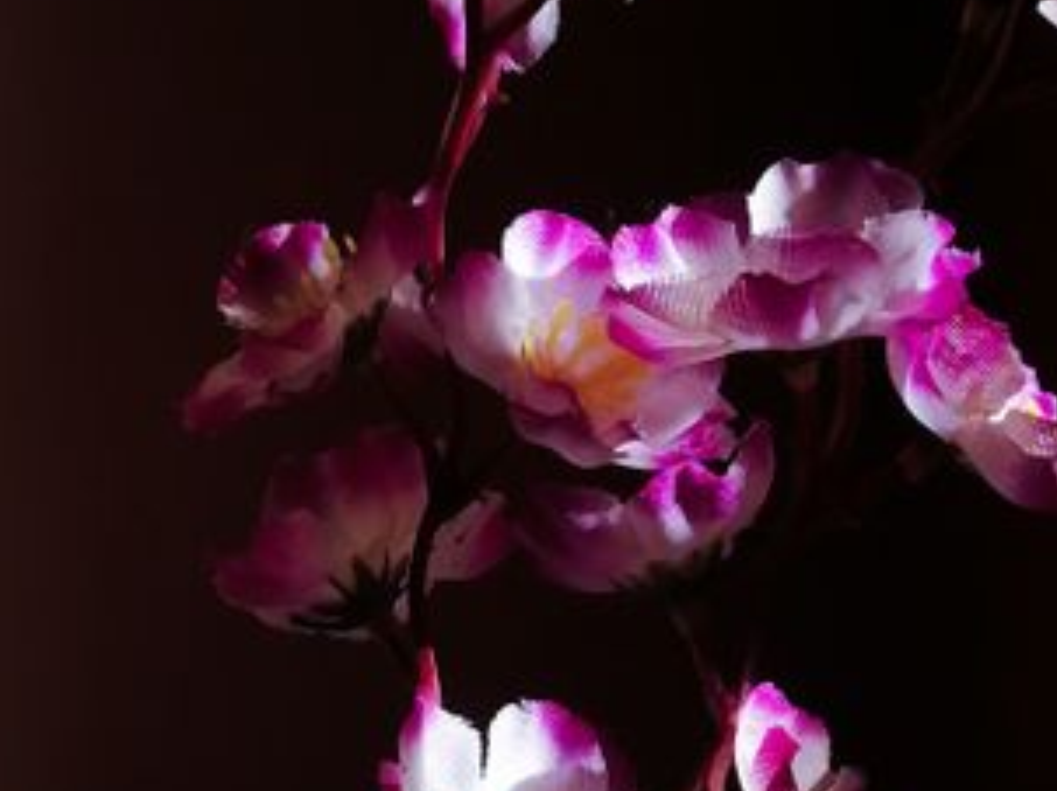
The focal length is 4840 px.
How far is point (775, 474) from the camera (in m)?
0.67
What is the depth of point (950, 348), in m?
0.64
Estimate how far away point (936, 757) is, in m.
0.95
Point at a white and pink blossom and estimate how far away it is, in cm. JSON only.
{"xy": [789, 264], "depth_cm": 62.7}
